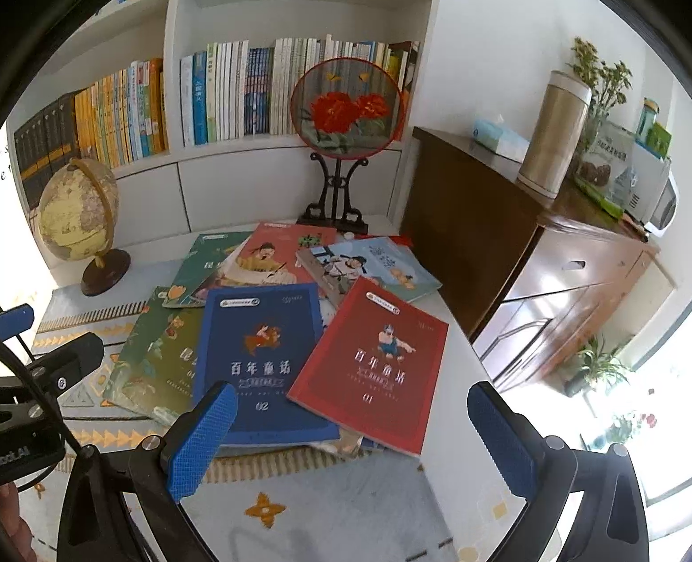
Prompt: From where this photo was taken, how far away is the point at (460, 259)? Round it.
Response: 44 cm

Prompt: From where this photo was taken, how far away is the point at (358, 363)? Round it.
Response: 32 cm

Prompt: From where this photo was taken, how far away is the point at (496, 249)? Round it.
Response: 36 cm

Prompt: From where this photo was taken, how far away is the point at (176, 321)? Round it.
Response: 34 cm

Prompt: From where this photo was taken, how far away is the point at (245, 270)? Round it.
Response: 42 cm

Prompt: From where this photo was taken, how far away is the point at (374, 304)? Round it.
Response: 39 cm

